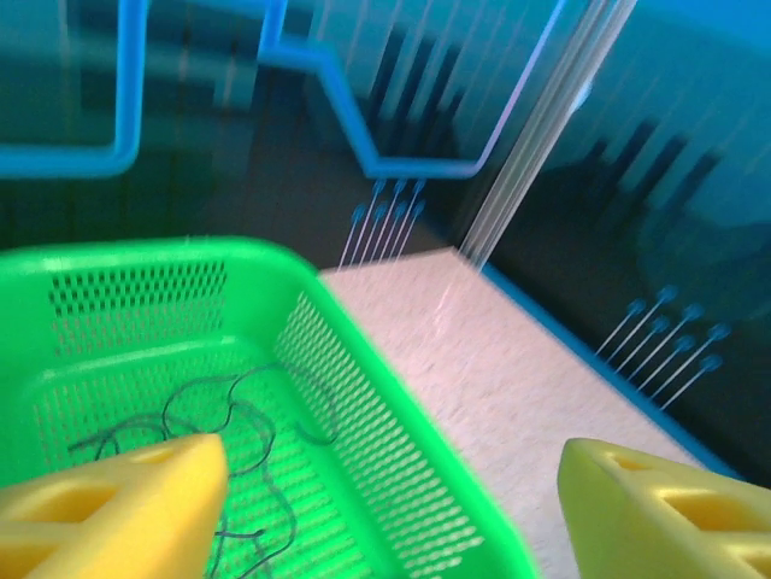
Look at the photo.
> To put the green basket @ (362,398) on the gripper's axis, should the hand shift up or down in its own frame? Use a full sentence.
For pointing at the green basket @ (362,398), the required vertical shift in the gripper frame is down.
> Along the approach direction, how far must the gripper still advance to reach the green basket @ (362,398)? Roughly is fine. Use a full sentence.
For the fingertips to be even with the green basket @ (362,398), the arm must advance 22 cm.
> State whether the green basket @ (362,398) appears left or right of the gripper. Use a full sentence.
To line up with the green basket @ (362,398), the gripper must shift left.
